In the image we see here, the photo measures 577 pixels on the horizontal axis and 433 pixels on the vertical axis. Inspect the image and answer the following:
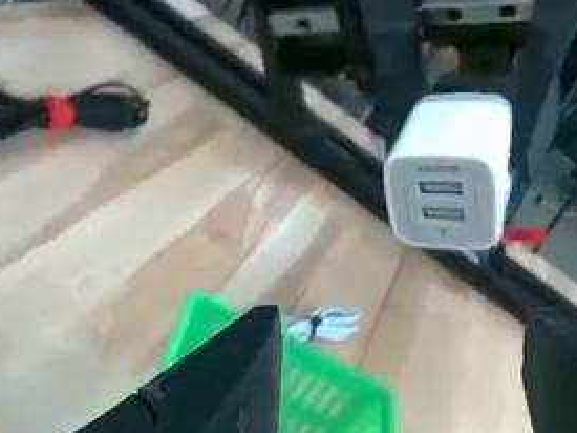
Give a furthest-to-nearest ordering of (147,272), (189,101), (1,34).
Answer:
(189,101), (1,34), (147,272)

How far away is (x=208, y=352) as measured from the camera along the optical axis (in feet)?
0.29

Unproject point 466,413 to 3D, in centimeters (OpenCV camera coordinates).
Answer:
(12.3, 13.4, 45.6)

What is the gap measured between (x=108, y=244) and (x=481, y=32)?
242 millimetres

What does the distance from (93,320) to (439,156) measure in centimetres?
23.1

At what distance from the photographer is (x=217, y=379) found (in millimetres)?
79

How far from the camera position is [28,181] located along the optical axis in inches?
15.91

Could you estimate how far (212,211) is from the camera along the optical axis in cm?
48.4

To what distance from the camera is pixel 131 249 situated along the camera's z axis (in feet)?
1.33

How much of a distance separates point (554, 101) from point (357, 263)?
0.34 metres

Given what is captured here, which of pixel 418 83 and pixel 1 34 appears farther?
pixel 1 34

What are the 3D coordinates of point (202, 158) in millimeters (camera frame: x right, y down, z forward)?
(-64, -44, 530)

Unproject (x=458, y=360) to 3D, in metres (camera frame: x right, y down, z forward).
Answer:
(0.128, 0.108, 0.501)

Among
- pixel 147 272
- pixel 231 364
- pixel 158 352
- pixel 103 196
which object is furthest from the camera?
pixel 103 196

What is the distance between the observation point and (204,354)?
8.6 centimetres

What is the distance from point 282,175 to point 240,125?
6.6 centimetres

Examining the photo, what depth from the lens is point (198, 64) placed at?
0.63 meters

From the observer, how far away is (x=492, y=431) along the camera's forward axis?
0.46 metres

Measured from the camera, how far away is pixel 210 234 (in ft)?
1.51

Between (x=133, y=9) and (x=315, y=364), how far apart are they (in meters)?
0.43

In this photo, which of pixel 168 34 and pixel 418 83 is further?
pixel 168 34

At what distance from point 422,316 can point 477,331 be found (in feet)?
0.21

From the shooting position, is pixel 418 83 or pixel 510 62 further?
pixel 510 62
